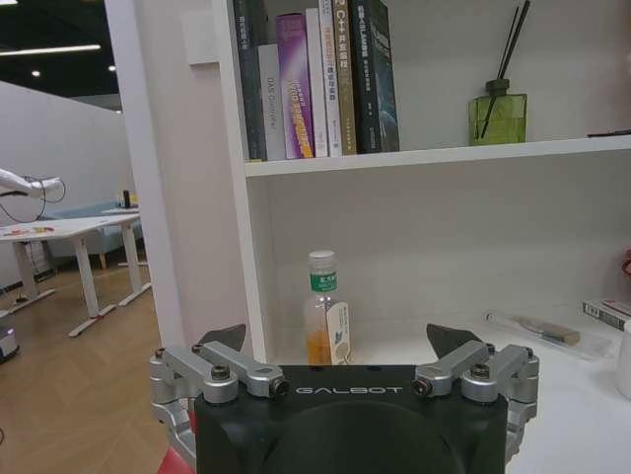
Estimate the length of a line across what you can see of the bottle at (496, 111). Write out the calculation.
Physical size ≈ 9.8 cm
Edge pixels: (468, 113), (525, 111)
Size in the image = √((525 − 468)² + (113 − 111)²) = 57 px
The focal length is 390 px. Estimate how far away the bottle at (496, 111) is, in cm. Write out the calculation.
Depth = focal length × physical size / size in the image = 390 × 9.8 / 57 = 67.1 cm
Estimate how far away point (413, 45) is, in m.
0.710
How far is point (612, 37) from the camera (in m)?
0.712
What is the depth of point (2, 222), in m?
3.724
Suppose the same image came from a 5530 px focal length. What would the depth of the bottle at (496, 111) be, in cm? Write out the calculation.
Depth = focal length × physical size / size in the image = 5530 × 9.8 / 57 = 950.8 cm
